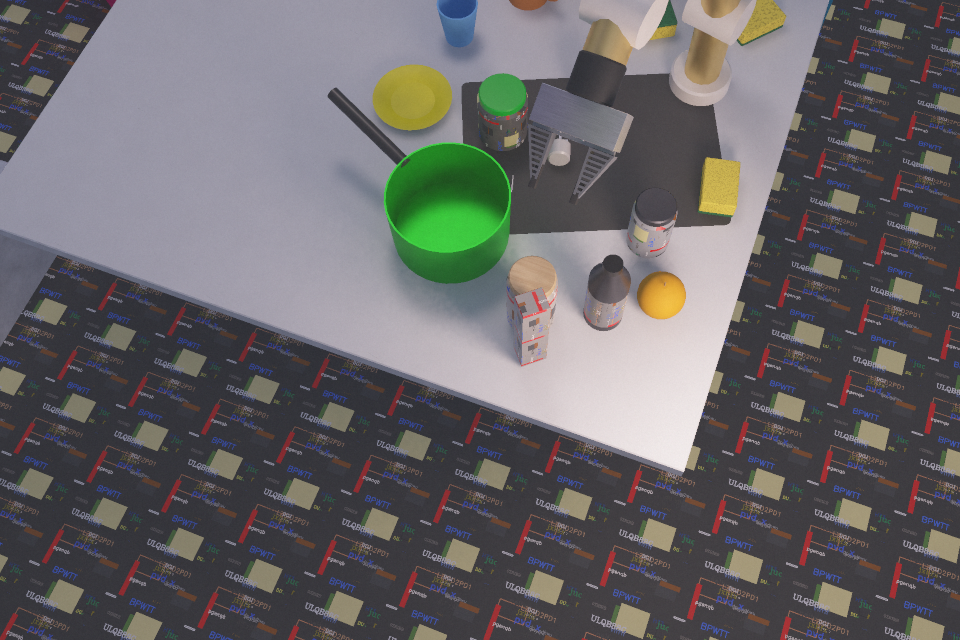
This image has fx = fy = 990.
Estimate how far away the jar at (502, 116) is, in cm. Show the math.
True size ~ 13.0 cm
Edge pixels: (502, 73), (502, 150)
Size in pixels = 150 - 73 = 77 px
Distance from the camera = focal length * true size / size in pixels = 990 * 13.0 / 77 = 167.1 cm
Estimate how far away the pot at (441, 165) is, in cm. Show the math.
True size ~ 16.8 cm
Edge pixels: (384, 192), (479, 149)
Size in pixels = sqrt((479 - 384)**2 + (192 - 149)**2) = 104 px
Distance from the camera = focal length * true size / size in pixels = 990 * 16.8 / 104 = 159.9 cm
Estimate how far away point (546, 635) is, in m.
2.059
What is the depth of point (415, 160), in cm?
159.6
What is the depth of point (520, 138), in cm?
169.0
